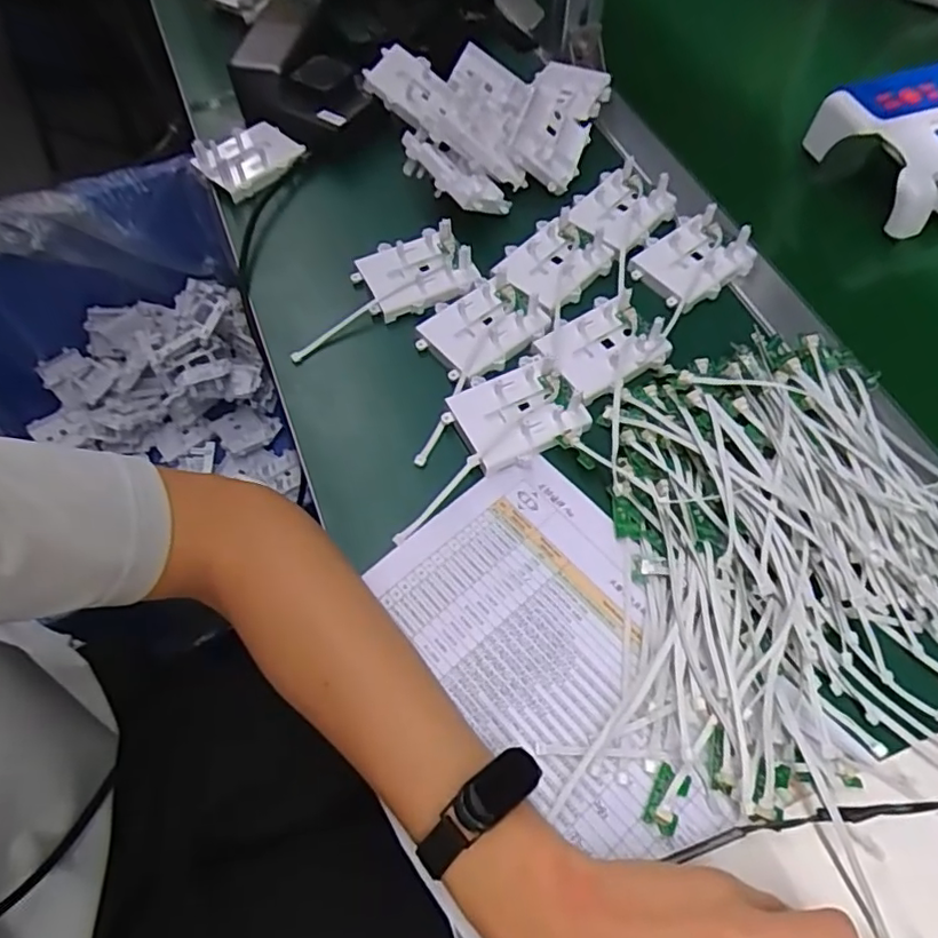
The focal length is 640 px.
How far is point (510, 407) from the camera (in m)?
0.424
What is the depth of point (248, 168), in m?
0.548
